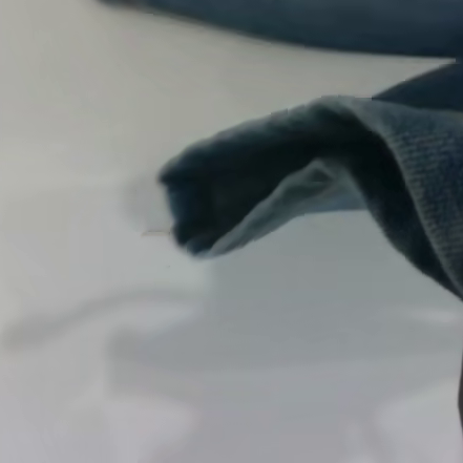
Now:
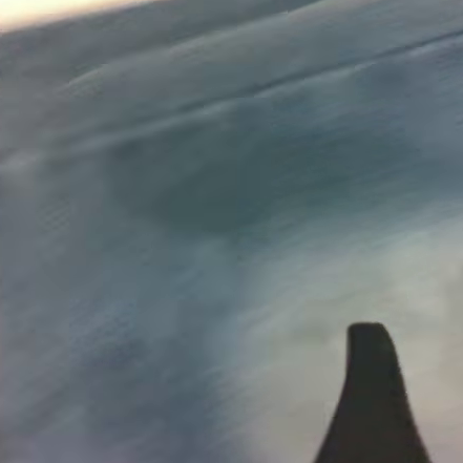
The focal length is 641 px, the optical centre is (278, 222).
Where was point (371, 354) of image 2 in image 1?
on the gripper
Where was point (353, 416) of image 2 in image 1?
on the gripper
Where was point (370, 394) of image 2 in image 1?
on the gripper
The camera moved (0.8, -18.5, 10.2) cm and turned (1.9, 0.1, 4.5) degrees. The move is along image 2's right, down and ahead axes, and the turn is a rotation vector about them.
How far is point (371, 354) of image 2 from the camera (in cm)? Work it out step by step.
Same point in image 1: it moves with the camera, so can't triangulate
Estimated depth: about 11.1 cm
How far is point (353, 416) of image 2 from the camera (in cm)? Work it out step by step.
Same point in image 1: it moves with the camera, so can't triangulate
Estimated depth: about 9.3 cm
